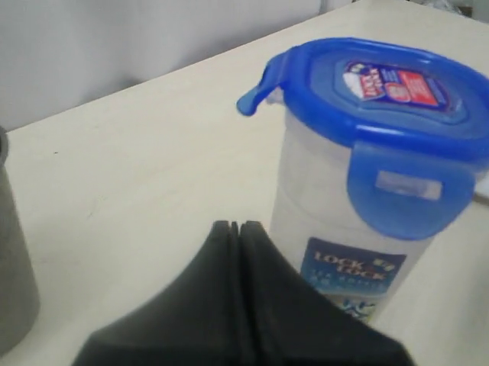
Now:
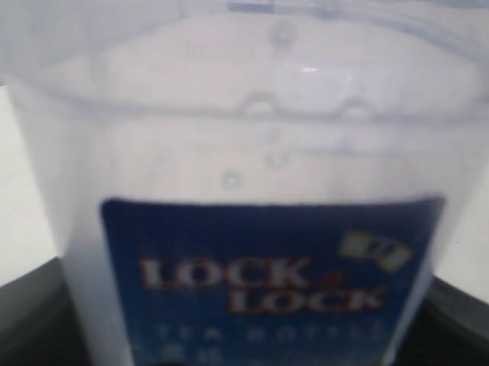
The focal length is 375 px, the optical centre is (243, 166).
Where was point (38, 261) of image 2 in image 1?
[227, 211]
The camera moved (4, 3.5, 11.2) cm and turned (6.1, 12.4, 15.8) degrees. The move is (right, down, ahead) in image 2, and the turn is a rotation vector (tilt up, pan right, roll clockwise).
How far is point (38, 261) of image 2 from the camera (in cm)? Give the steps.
In image 1: (227, 211)
Lens distortion: small
Corrected for the turn = (227, 211) rotated by (-6.1, -12.4, -15.8) degrees = (163, 268)
Parallax in x = 163 - 38 = 125 px
Pixels from centre = 163 - 243 = -80 px
Depth = (focal length * move right - pixels from centre * move ahead) / parallax = (375 * 4 - (-80) * 11.2) / 125 = (1500 - (-896)) / 125 = 2396 / 125 = 19.2 cm
